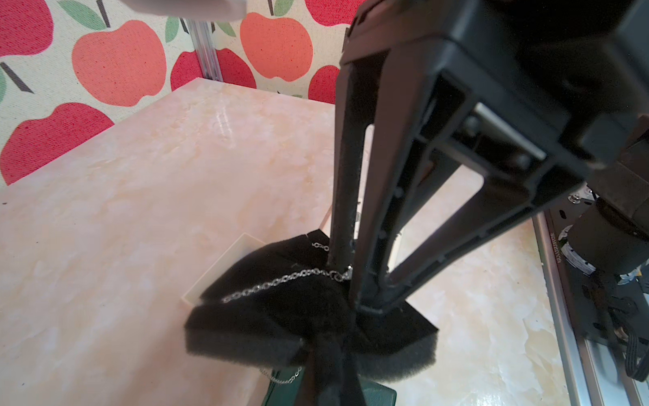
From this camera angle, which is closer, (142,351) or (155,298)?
(142,351)

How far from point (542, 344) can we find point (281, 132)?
452 millimetres

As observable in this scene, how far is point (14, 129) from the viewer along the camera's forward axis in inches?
16.63

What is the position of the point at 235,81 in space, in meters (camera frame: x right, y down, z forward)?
(-0.238, -0.305, 0.735)

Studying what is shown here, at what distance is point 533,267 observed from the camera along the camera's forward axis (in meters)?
0.308

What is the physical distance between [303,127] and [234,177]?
0.553 feet

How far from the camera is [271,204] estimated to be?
376mm

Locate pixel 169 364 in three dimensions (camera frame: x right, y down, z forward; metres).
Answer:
(-0.135, 0.132, 0.242)

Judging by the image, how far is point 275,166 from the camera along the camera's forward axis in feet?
1.420

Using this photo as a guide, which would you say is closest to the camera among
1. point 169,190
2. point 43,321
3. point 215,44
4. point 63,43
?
point 43,321

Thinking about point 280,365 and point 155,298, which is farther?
point 155,298

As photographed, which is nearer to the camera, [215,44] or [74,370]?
[74,370]

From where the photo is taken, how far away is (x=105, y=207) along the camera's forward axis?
0.372m

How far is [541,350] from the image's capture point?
247mm

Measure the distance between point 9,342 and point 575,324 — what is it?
529 millimetres

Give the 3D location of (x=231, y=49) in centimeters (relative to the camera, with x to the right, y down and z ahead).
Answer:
(-23.2, -35.7, 68.4)

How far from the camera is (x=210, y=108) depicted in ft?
1.853

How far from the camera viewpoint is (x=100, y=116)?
20.66 inches

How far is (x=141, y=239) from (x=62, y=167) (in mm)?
228

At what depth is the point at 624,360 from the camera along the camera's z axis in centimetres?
24.2

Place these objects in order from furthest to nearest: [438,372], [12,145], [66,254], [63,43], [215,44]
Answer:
1. [215,44]
2. [63,43]
3. [12,145]
4. [66,254]
5. [438,372]

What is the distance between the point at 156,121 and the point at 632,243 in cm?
69.7

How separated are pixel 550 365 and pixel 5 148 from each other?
735 millimetres
